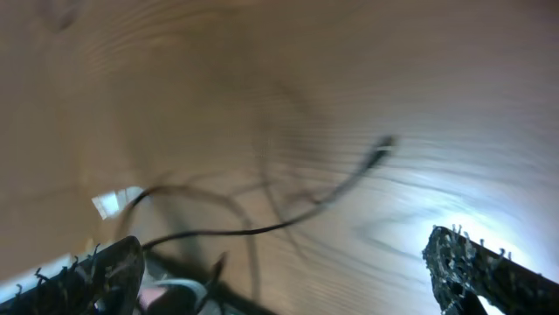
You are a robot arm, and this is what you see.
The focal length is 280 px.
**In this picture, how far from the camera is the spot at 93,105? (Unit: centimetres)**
I'd estimate 60.6 centimetres.

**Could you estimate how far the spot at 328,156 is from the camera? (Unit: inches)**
It's about 10.2 inches away.

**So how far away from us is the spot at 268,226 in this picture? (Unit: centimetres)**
34.3 centimetres or so.

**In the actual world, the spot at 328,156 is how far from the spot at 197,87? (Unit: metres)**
Estimated: 0.195 metres.

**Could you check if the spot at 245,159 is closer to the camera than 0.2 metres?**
no

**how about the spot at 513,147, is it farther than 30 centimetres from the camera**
no

